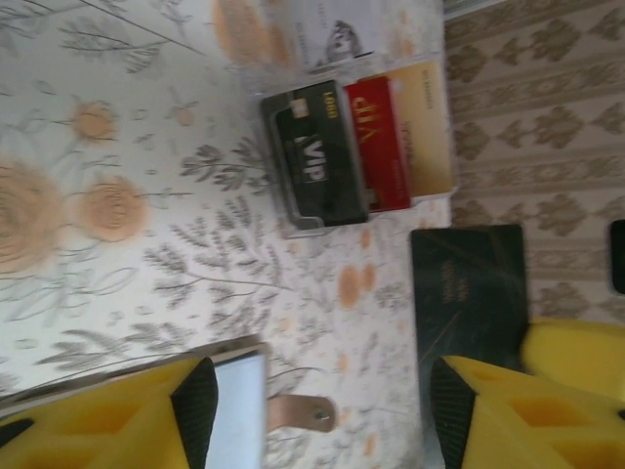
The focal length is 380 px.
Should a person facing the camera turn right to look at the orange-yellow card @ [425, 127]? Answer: no
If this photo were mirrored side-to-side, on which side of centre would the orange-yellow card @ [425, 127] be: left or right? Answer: left
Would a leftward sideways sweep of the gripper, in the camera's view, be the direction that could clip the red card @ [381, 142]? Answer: no
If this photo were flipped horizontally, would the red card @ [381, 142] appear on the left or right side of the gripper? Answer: left
